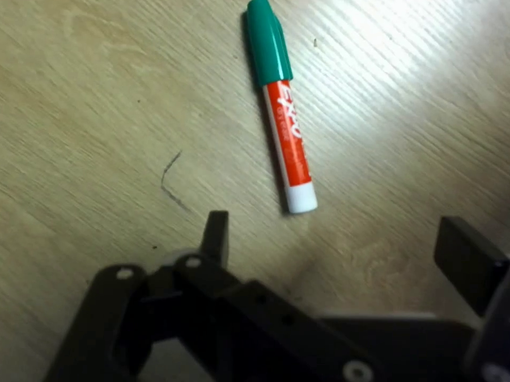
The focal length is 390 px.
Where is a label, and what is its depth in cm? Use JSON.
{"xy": [278, 89], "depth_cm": 23.8}
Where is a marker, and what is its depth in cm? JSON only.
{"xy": [266, 35], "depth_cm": 23.4}
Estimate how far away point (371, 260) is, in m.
0.26
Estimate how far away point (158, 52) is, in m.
0.25
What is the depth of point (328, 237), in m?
0.26
